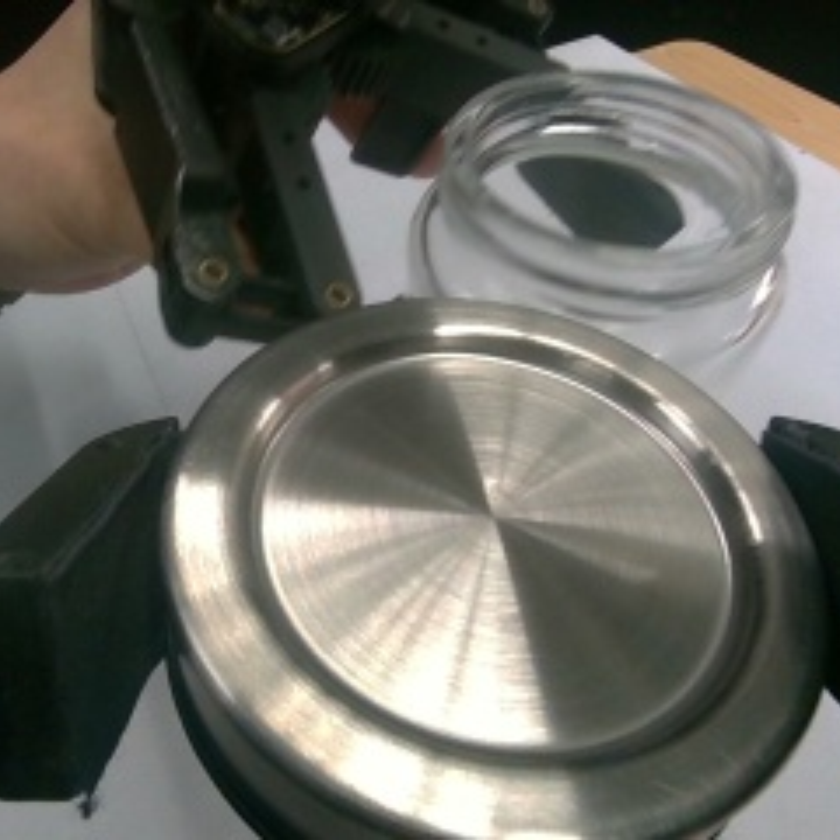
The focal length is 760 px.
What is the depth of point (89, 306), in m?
0.382
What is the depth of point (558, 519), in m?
0.081
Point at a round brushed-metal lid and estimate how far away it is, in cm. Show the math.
Pixel: (495, 554)
Edge pixels: (166, 568), (817, 568)
Size in pixels = 817 − 166 = 651 px
Real size ≈ 6.7 cm
Depth = focal length × real size / size in pixels = 760 × 6.7 / 651 = 7.8 cm
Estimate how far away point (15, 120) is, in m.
0.178
